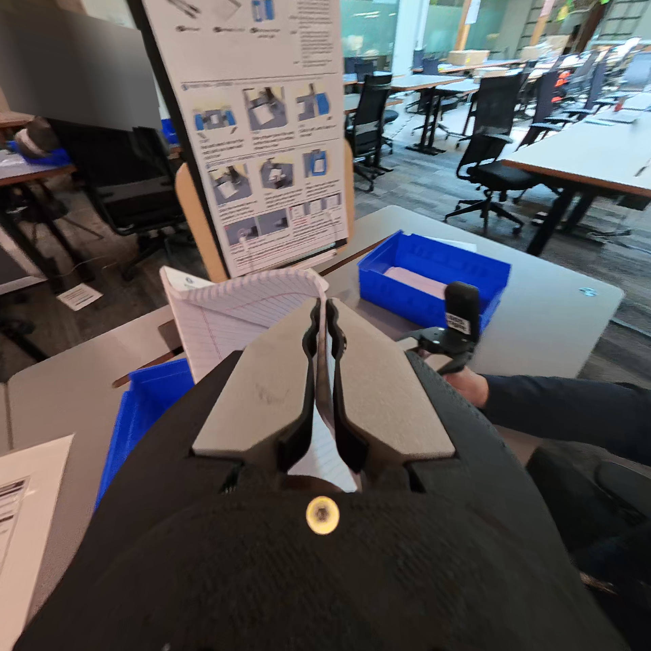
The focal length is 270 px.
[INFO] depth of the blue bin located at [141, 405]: 16.8 inches
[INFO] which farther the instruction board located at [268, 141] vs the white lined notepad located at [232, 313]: the instruction board
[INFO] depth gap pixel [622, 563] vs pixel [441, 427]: 12.3 inches
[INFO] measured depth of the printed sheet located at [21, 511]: 15.2 inches
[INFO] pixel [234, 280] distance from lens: 5.4 inches
